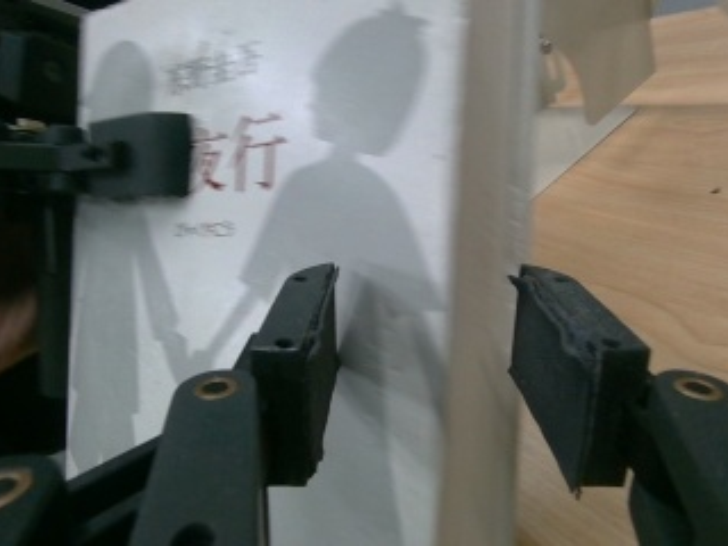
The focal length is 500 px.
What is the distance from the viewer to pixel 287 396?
72mm

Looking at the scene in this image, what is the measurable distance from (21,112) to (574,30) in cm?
27.5

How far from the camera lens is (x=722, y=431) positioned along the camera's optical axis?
56mm

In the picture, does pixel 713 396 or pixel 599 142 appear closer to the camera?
pixel 713 396

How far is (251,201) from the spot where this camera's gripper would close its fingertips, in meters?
0.058

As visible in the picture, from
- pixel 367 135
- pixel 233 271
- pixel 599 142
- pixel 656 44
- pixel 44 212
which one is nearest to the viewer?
pixel 367 135

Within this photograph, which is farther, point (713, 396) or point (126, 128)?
point (126, 128)

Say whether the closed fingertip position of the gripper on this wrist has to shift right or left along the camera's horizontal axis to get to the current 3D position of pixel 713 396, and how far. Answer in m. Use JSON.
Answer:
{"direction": "right", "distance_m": 0.032}

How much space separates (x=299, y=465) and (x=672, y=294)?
0.625 ft

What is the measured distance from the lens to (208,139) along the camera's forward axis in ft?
0.482

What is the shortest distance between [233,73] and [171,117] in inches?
0.87

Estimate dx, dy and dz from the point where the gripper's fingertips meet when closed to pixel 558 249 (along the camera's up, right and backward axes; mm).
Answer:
(21, 91, -149)

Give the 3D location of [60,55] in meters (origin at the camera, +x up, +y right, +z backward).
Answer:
(0.090, -0.125, -0.208)

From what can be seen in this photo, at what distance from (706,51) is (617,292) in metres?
0.256

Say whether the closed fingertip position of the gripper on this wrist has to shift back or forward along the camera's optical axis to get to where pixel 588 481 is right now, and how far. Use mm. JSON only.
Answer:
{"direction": "back", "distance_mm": 40}

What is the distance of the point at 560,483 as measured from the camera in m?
0.166

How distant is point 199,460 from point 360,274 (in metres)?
0.063

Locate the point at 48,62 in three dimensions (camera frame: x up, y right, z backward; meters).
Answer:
(0.085, -0.128, -0.205)

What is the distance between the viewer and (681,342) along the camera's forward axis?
0.183 m

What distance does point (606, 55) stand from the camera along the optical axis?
0.941ft

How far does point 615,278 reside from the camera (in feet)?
0.737

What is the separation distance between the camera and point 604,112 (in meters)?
0.295

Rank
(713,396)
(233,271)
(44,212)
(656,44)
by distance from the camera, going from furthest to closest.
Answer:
(656,44) > (44,212) > (233,271) > (713,396)

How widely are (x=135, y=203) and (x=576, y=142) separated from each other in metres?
0.286

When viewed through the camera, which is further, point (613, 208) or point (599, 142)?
point (599, 142)

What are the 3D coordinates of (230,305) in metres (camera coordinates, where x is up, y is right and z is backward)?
(-0.009, -0.037, -0.139)

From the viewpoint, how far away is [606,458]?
7.1 cm
